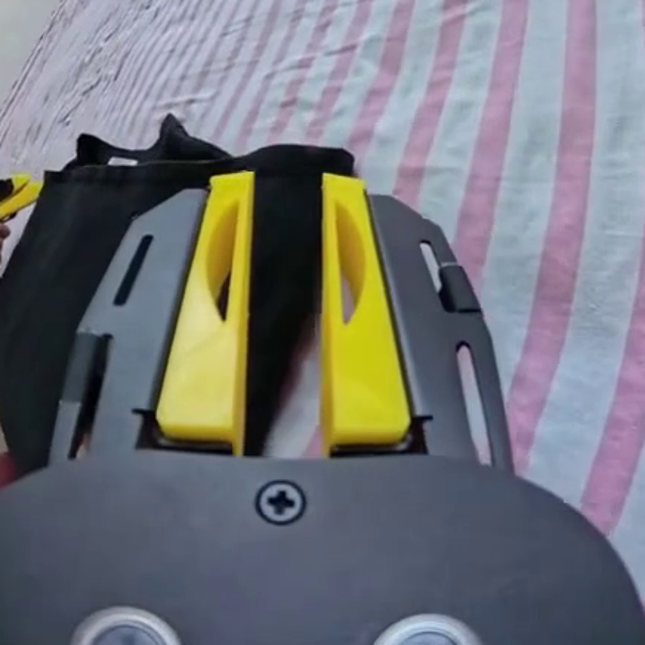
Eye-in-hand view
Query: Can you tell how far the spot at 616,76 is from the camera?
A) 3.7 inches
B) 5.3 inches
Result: B
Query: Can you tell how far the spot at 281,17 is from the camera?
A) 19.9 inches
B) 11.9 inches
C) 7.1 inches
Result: B
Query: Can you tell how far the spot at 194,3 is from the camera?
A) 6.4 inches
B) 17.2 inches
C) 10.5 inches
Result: B
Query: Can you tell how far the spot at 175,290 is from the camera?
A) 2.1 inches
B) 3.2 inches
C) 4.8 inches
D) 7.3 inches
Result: B
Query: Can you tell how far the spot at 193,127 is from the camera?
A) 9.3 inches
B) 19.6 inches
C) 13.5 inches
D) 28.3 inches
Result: C
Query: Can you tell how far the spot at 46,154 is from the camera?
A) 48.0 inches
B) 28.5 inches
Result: B
